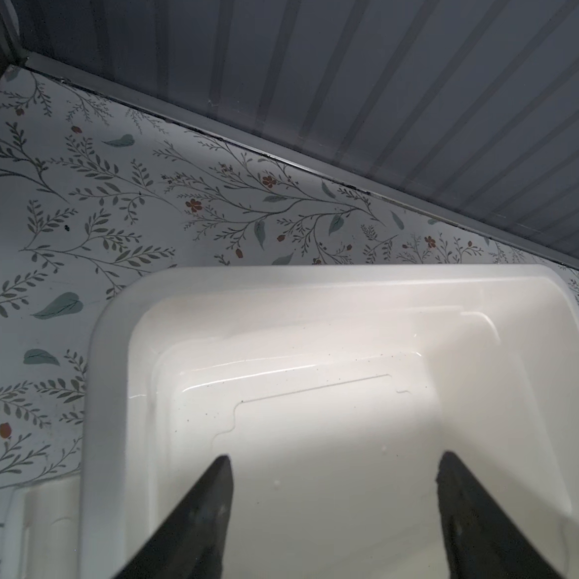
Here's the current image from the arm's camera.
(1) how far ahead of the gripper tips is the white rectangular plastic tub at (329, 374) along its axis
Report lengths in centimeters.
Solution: Roughly 19.8 cm.
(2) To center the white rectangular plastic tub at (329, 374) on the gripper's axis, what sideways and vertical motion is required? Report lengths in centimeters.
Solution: Left 0.2 cm; down 13.8 cm.
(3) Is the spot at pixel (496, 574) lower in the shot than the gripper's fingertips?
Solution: Yes.
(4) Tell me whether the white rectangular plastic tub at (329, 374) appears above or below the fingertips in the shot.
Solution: Above.
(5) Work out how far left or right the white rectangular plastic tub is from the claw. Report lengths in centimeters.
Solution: Left 0.2 cm.
